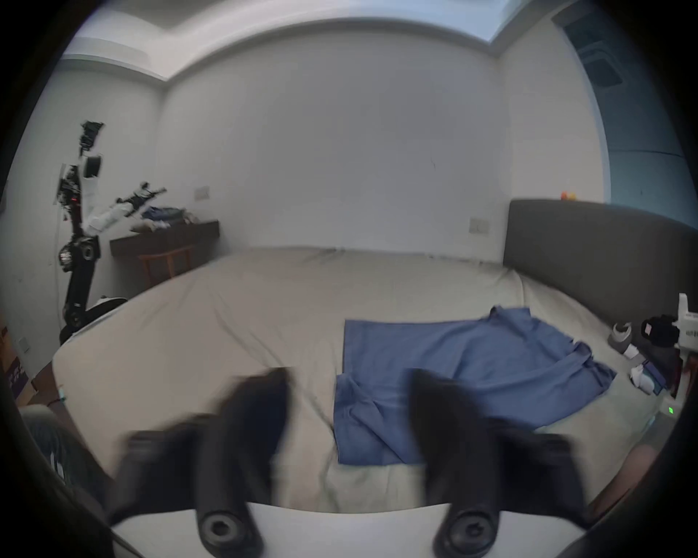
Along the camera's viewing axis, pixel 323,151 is 1.21 m out.
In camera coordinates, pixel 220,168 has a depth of 1.27 m.
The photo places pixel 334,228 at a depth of 1.39 m.
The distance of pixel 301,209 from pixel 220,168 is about 0.79 m.
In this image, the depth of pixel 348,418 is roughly 0.27 m.
